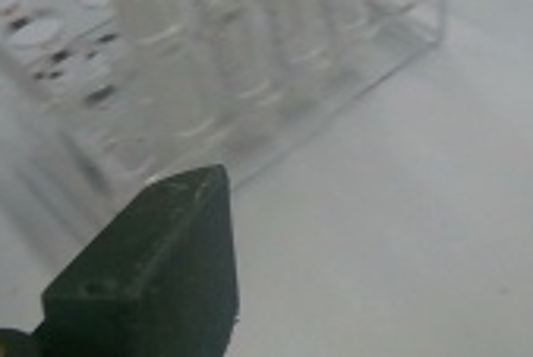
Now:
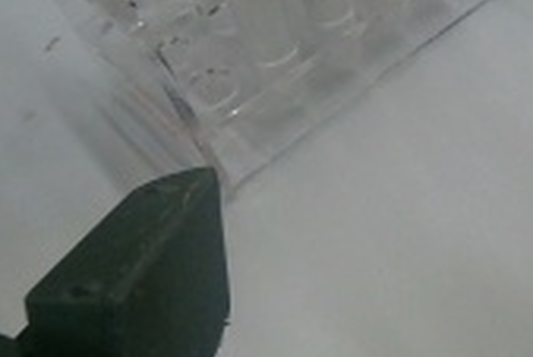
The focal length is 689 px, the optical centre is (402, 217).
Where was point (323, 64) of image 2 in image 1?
[239, 131]
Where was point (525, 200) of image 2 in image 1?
[432, 260]
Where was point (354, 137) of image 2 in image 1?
[271, 200]
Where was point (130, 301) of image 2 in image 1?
on the gripper
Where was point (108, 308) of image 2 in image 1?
on the gripper
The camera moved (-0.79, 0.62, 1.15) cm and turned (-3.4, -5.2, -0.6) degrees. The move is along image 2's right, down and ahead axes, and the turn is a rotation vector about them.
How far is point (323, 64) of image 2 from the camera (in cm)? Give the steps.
Same point in image 1: (239, 131)
Lens distortion: small
Corrected for the turn = (239, 131) rotated by (3.4, 5.2, 0.6) degrees = (304, 90)
Shift in y = 90 − 64 = 26 px
Pixels from centre = 90 − 217 = -127 px
Depth = (focal length × move down − pixels from centre × move ahead) / shift = (689 × 0.62 − (-127) × 1.15) / 26 = (427.18 − (-146.05)) / 26 = 573.23 / 26 = 22.0 cm
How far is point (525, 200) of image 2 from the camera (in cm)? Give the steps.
Same point in image 1: (432, 260)
Lens distortion: small
Corrected for the turn = (432, 260) rotated by (3.4, 5.2, 0.6) degrees = (495, 220)
Shift in x = 495 − 525 = -30 px
Pixels from centre = 495 − 402 = 93 px
Depth = (focal length × move right − pixels from centre × move ahead) / shift = (689 × (-0.79) − 93 × 1.15) / (-30) = (-544.31 − 106.95) / (-30) = -651.26 / (-30) = 21.7 cm
